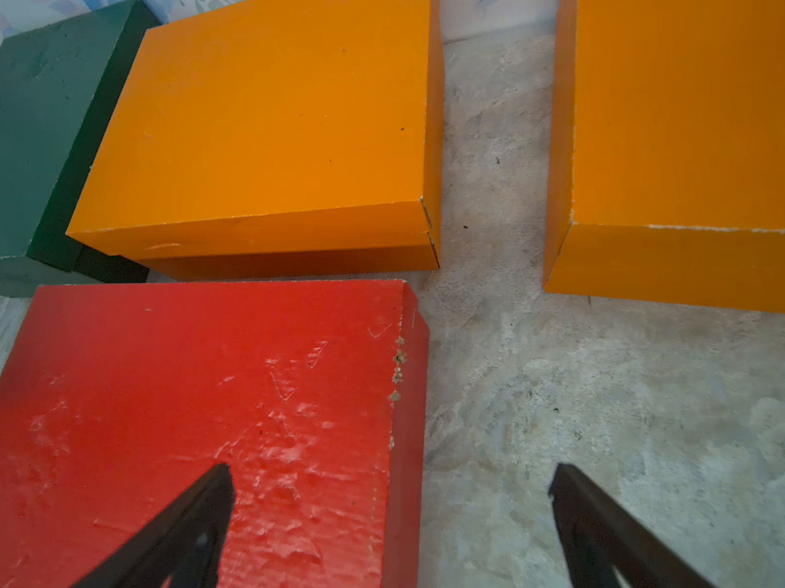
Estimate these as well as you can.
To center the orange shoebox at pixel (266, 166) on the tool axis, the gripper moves 11 cm to the left and 5 cm up.
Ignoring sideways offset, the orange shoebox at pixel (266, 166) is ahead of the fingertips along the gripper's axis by 23 cm.
